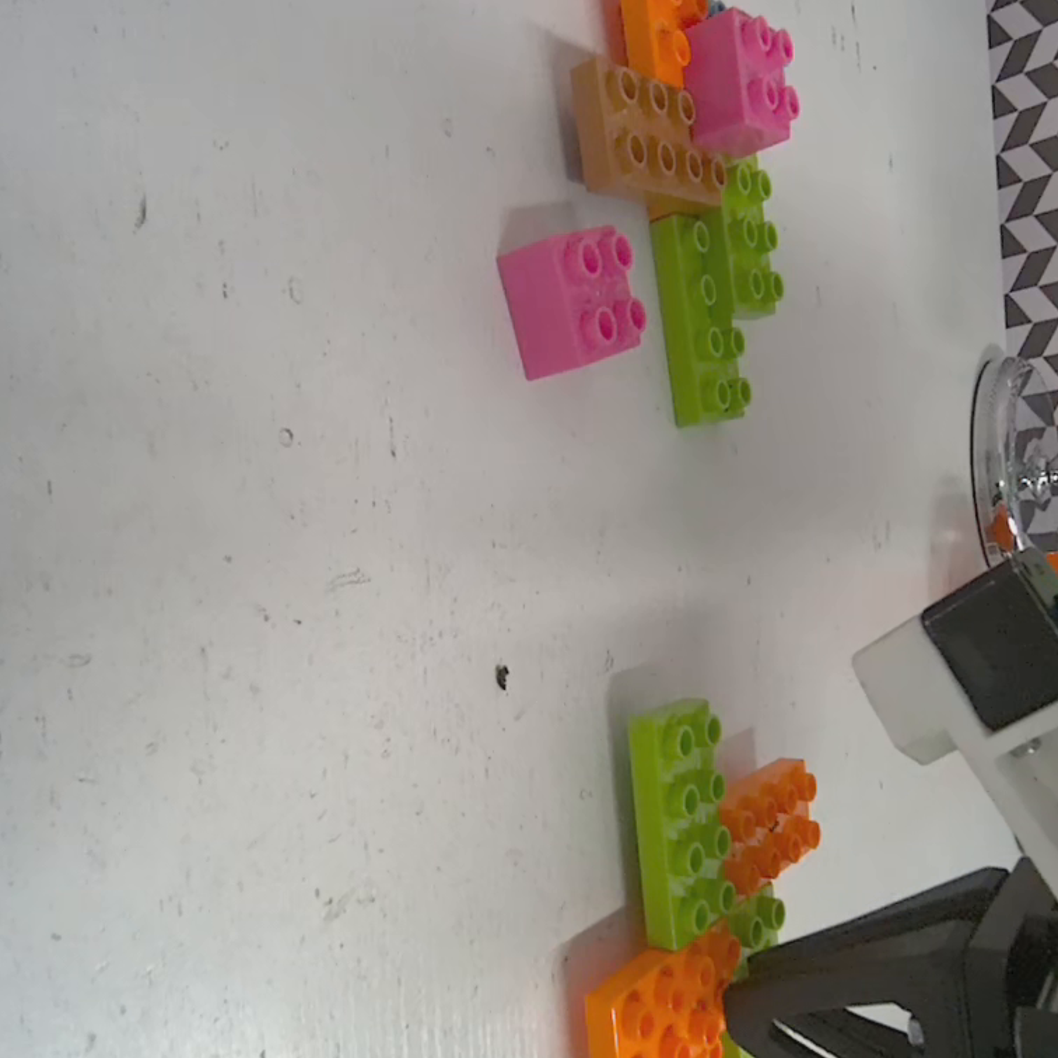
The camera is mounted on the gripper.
The pink square seen at [577, 319] measures 3.5 cm across.
The lime green lego brick seen at [689, 896] appears at a camera distance of 27.5 cm.
The camera is separated from the pink square seen at [577, 319] by 24.9 cm.
